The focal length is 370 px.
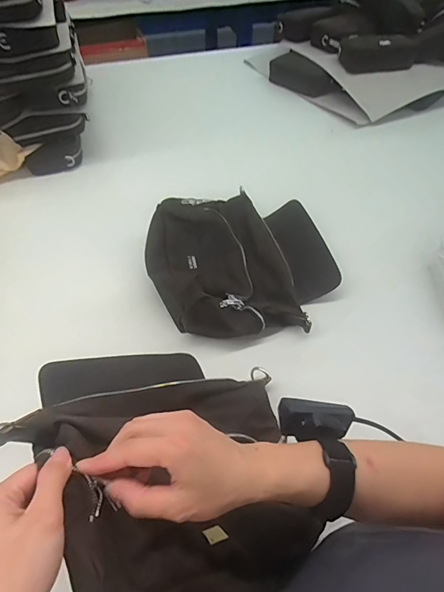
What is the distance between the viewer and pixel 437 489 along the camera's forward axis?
30.6 cm

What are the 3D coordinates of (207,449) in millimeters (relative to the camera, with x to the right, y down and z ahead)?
(-11, 116, 280)

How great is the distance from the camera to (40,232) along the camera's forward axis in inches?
33.31

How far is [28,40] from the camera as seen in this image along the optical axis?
2.307 feet

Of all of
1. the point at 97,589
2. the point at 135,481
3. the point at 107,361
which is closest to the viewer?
the point at 97,589

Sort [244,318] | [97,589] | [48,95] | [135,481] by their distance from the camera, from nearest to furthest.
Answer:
[97,589]
[135,481]
[244,318]
[48,95]

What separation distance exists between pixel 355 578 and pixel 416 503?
0.08m

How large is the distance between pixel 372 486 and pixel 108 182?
2.787ft

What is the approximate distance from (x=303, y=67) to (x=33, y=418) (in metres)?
1.21

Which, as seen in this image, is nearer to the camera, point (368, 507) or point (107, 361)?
point (368, 507)

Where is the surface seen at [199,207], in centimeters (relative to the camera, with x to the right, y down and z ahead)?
(-4.3, -17.0, 71.5)

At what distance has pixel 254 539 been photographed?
1.193 feet

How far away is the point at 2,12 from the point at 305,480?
88.2cm

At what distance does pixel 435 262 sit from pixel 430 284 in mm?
51

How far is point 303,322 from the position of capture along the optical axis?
601 millimetres

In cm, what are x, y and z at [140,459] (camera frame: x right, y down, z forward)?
(-6.0, 12.1, 27.4)

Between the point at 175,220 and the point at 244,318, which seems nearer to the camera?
the point at 244,318

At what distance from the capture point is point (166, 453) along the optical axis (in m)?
0.27

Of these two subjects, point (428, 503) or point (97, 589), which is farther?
point (428, 503)

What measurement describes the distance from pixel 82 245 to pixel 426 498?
79.6 cm

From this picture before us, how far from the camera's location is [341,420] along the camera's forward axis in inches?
14.05

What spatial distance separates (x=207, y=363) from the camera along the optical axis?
1.907ft

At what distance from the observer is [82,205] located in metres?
0.90
